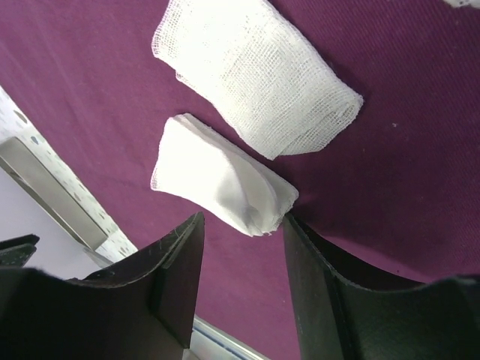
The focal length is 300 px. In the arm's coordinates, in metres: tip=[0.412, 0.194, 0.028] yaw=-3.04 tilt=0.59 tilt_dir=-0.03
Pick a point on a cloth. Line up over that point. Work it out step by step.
Cloth: pixel (242, 56)
Spot straight below the gripper: (243, 220)
Error right in the picture ≈ -0.005 m
Error up in the picture ≈ 0.080 m
Picture right, in the arm's axes = (cos(yaw), sin(yaw)) = (cos(-3.04), sin(-3.04)) = (-0.995, -0.101)
Picture up, in the arm's axes = (-sin(yaw), cos(yaw)) = (0.101, -0.995)
Move = error right · picture right + error up · picture up = -0.005 · (-0.995, -0.101) + 0.080 · (0.101, -0.995) = (0.013, -0.079) m
New position = tip + move = (0.412, 0.194) + (0.013, -0.079) = (0.425, 0.115) m
Distance to move = √(0.013² + (-0.079)²) = 0.080 m
Lined up before moving (within 0.02 m)? 0.080 ≥ 0.02, so no
